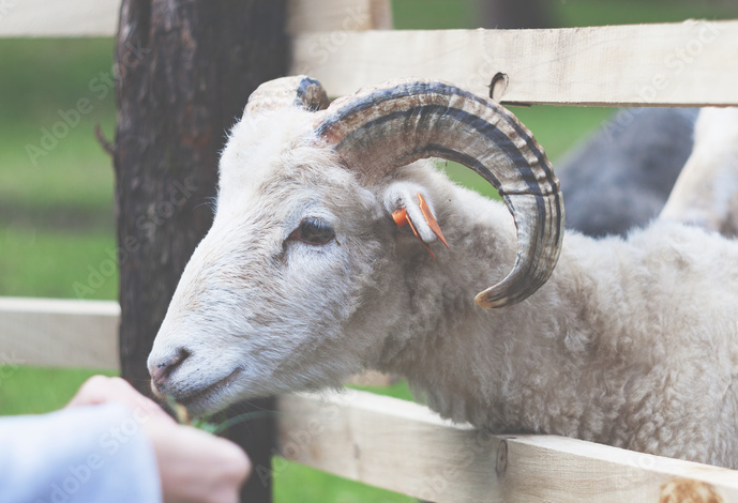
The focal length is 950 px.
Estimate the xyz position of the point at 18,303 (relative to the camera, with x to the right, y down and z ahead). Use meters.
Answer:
(-1.42, 0.21, 3.85)

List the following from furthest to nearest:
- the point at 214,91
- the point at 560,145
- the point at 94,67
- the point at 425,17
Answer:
the point at 425,17 → the point at 94,67 → the point at 560,145 → the point at 214,91

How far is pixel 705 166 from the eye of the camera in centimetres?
394

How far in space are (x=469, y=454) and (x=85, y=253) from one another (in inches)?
317

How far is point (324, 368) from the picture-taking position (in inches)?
101

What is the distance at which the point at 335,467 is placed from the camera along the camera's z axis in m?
3.17

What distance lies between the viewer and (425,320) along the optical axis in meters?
2.57

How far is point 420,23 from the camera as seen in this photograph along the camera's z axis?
21.7 metres

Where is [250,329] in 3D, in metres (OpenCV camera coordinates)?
(-0.31, 0.20, 2.44)

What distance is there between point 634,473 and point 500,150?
82 centimetres

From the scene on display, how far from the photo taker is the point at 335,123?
250 centimetres

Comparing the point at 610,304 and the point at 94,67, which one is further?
the point at 94,67

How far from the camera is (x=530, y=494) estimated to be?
2.42m

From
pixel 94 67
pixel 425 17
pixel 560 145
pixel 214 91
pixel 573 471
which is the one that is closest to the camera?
pixel 573 471

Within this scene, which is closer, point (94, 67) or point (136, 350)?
point (136, 350)

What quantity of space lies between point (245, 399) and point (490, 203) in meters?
0.92

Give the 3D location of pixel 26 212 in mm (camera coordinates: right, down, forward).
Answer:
(-4328, -491, 12003)

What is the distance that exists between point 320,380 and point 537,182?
81 centimetres

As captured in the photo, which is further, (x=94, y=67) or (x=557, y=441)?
(x=94, y=67)

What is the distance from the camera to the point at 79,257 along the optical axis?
32.2ft

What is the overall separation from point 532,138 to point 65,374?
5584 mm

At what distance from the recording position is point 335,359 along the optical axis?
2.56 m

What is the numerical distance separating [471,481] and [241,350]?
76 cm
